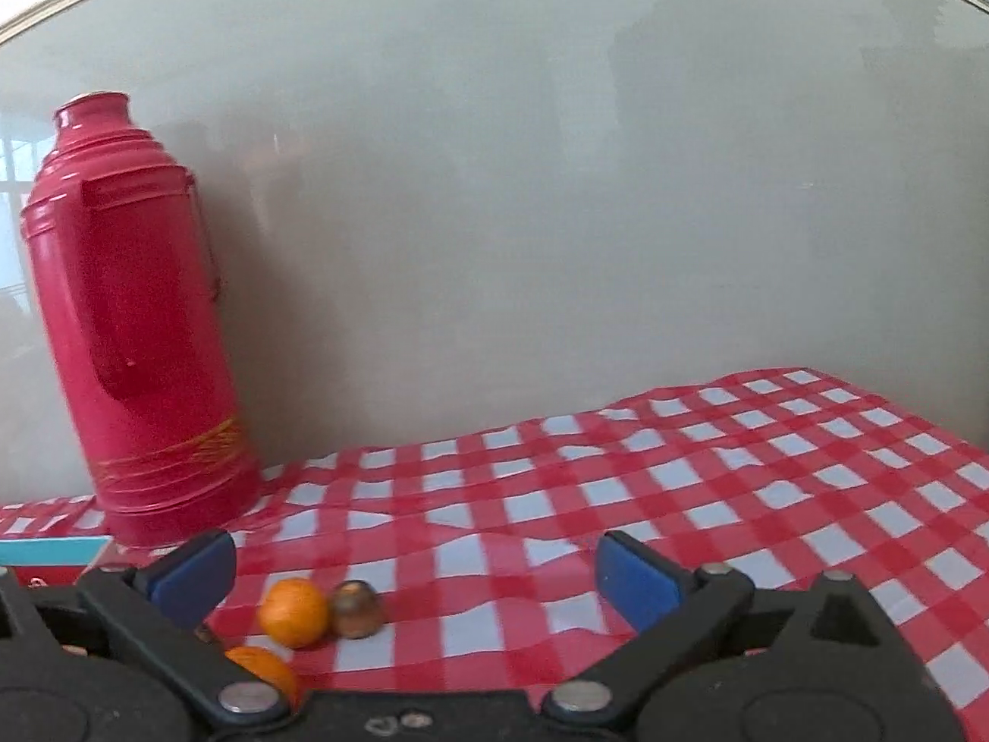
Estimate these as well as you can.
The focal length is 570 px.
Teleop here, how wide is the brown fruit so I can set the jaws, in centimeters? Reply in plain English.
2.8 centimeters

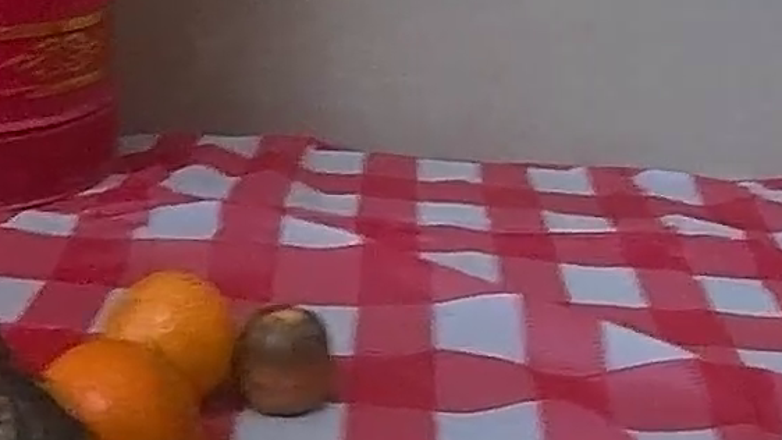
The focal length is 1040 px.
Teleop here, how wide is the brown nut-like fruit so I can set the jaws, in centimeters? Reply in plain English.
2.8 centimeters

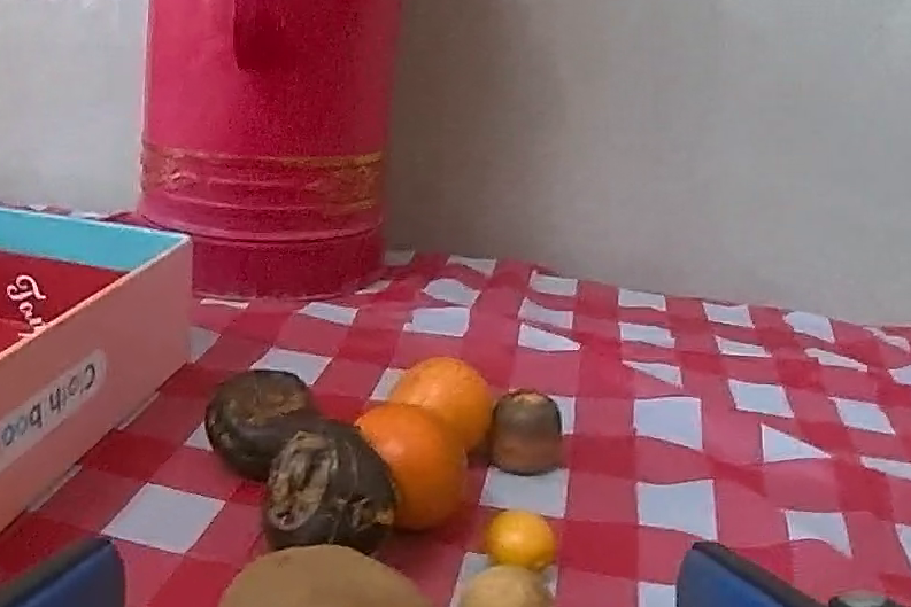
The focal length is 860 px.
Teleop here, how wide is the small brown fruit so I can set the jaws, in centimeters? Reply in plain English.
2.7 centimeters

